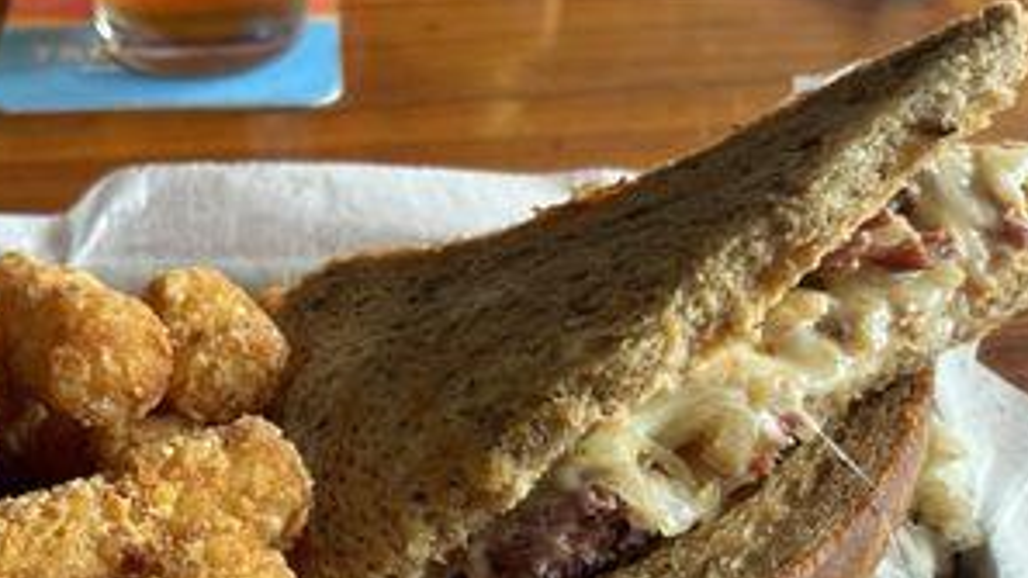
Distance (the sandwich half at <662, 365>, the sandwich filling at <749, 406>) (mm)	19
